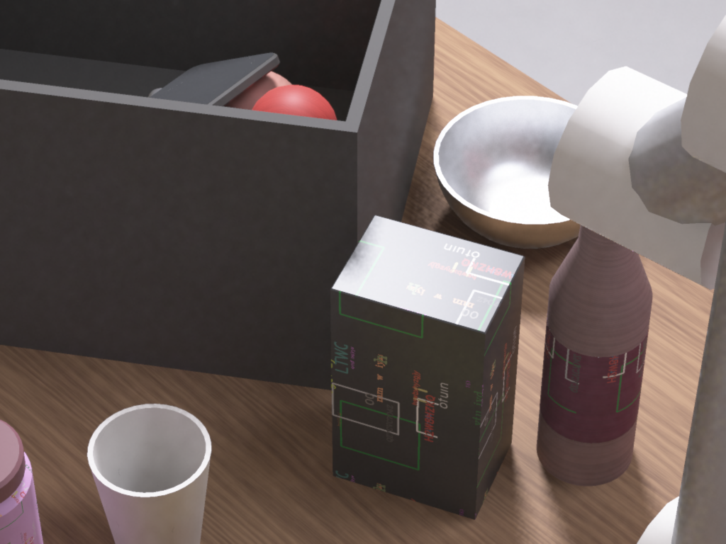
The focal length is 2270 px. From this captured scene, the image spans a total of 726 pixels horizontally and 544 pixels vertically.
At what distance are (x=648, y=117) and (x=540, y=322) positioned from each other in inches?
19.61

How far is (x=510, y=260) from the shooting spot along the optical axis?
1.301 metres

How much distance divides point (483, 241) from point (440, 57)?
20.1cm

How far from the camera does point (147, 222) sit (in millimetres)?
1375

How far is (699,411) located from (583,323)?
0.998ft

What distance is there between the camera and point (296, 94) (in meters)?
1.476

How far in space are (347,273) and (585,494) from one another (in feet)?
0.721

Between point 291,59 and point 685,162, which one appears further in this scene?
point 291,59

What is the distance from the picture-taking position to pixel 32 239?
140.4 centimetres

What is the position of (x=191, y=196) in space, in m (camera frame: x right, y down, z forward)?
(-0.102, -0.045, 1.354)

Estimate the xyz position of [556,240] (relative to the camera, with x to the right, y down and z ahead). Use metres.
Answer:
(0.129, -0.021, 1.507)

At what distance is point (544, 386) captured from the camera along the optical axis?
4.469 feet

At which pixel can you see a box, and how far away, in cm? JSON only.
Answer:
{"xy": [425, 365], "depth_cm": 129.7}

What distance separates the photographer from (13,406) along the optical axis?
1.440m

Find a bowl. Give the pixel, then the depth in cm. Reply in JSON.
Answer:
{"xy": [505, 170], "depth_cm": 158.8}

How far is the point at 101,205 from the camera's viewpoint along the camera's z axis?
1373 millimetres

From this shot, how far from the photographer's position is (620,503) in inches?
54.47

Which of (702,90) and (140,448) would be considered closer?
(702,90)

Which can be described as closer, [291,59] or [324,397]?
[324,397]
